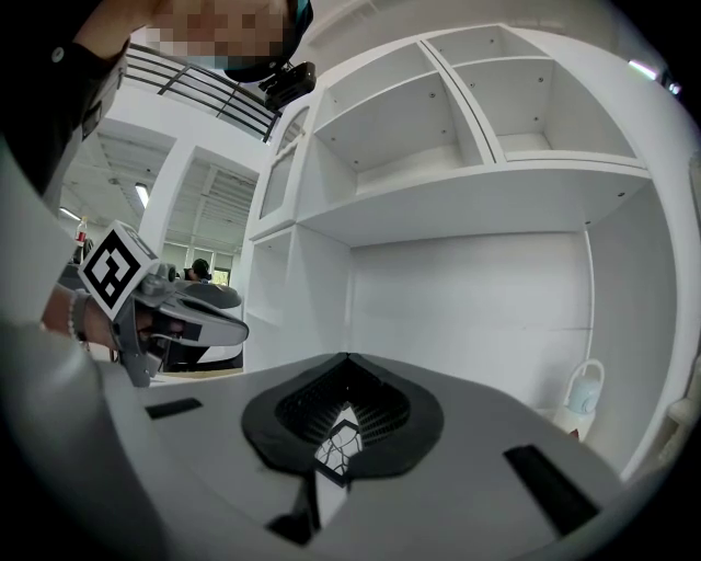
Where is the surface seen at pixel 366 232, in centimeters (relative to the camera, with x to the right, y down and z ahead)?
(4.1, -11.6, 42.6)

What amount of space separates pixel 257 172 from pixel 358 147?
169.1cm

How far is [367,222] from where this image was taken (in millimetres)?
360

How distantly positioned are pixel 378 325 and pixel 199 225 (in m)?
4.489

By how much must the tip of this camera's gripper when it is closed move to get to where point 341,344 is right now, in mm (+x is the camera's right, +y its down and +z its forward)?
(-25, 171, 416)

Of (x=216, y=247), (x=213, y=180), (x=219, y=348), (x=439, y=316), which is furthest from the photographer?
(x=216, y=247)

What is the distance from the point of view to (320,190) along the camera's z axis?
44.6 cm

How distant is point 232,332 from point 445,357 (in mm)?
458

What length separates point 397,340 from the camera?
45.7 cm

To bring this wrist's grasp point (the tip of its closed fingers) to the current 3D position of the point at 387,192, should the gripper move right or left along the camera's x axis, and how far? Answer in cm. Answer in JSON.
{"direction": "right", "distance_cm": 6.4}

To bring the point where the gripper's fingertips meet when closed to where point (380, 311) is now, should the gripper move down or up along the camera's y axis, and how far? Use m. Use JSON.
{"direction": "down", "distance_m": 0.056}

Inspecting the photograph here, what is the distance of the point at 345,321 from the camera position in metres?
0.543

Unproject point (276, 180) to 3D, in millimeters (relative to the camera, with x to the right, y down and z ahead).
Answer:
(-255, -332, 493)

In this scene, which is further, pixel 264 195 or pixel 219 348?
pixel 219 348

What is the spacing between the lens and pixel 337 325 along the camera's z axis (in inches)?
19.97

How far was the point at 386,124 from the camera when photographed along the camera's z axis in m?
0.367

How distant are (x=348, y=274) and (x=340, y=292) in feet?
0.245

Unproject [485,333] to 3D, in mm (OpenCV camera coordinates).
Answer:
(325, 137, 322)

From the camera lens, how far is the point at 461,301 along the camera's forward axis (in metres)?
0.369

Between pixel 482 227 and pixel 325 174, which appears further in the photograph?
pixel 325 174

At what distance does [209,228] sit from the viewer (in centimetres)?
316.5

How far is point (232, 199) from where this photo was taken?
2.259 metres

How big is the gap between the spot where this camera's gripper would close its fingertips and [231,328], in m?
0.131

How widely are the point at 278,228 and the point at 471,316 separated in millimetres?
551

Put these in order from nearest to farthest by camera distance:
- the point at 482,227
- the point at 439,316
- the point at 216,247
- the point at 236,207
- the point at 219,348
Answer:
the point at 482,227, the point at 439,316, the point at 219,348, the point at 236,207, the point at 216,247

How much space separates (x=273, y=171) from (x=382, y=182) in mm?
412

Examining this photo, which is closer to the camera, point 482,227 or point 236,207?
point 482,227
